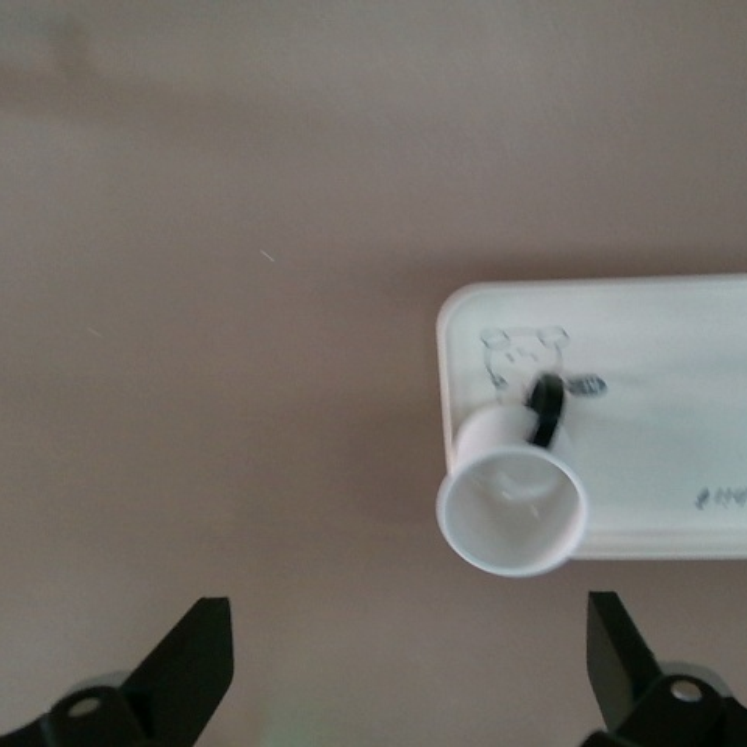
In camera coordinates, the cup at [512, 505] has a depth of 46.6 cm.
In the photo, the cup at [512, 505] is found to the right of the gripper.
